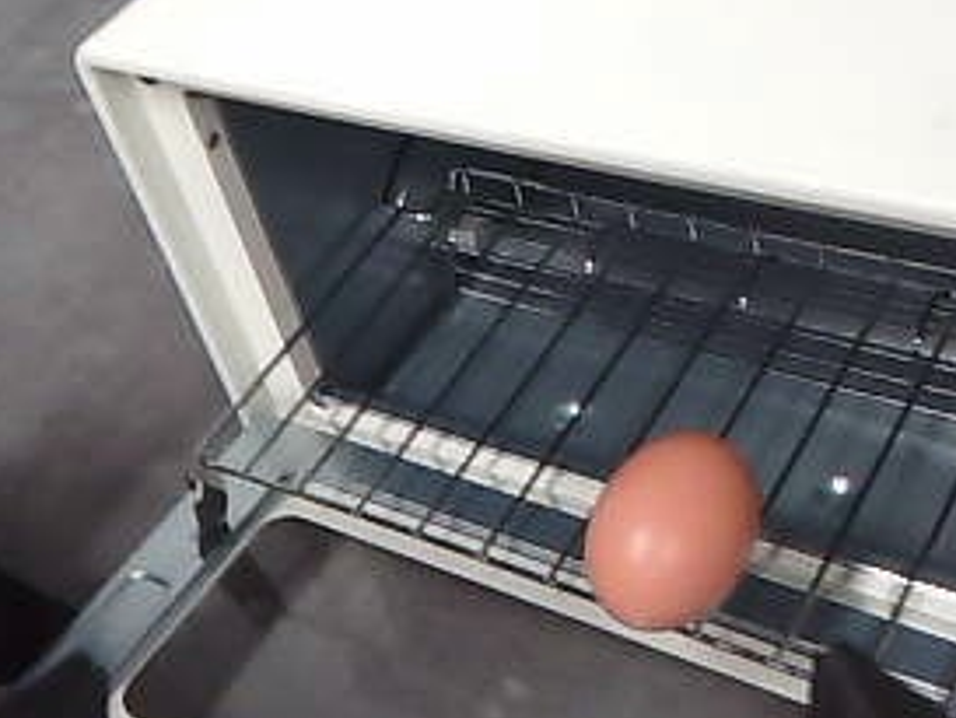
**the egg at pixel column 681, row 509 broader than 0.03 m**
Yep

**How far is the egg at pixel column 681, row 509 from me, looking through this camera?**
Roughly 43.3 cm

